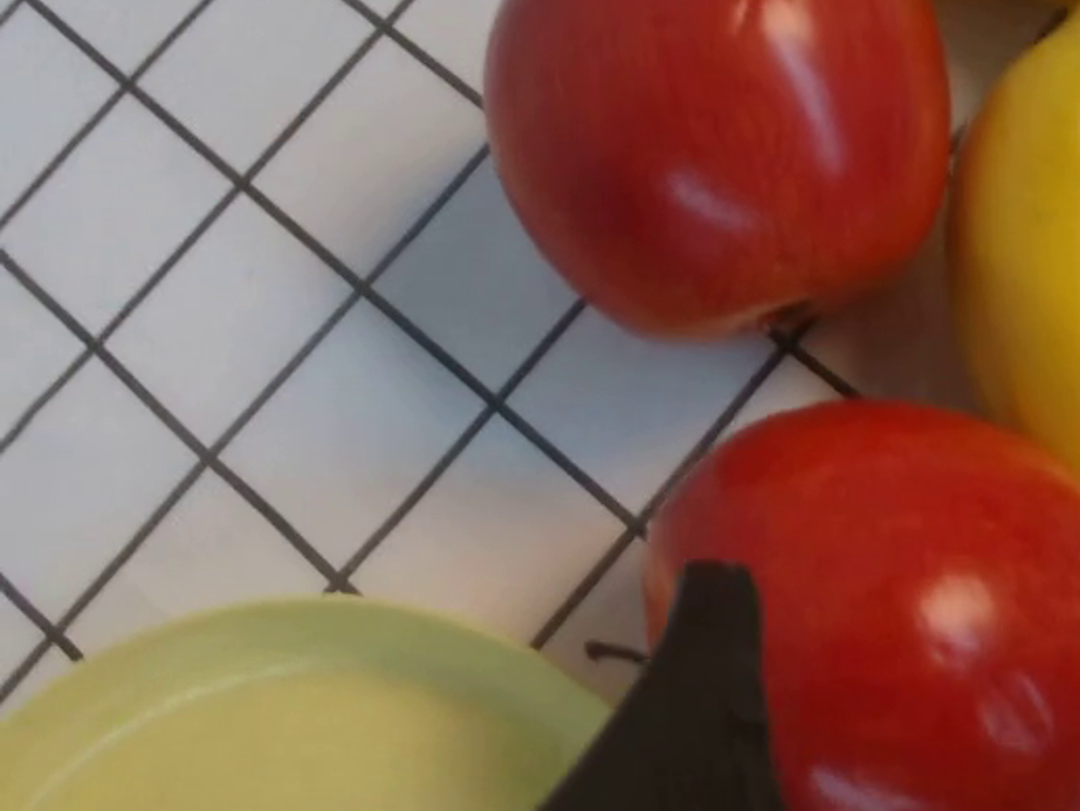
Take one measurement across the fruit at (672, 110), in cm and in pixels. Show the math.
Actual size ≈ 7.7 cm
Opposite edges: (495, 161), (936, 35)
Apparent size = √((936 - 495)² + (161 - 35)²) = 459 px
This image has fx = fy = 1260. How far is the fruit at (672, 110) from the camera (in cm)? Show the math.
Depth = focal length × actual size / apparent size = 1260 × 7.7 / 459 = 21.1 cm
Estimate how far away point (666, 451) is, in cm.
25.8
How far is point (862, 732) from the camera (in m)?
0.161
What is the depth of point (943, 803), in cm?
16.0
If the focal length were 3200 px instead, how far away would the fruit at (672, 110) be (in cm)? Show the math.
Depth = focal length × actual size / apparent size = 3200 × 7.7 / 459 = 53.7 cm
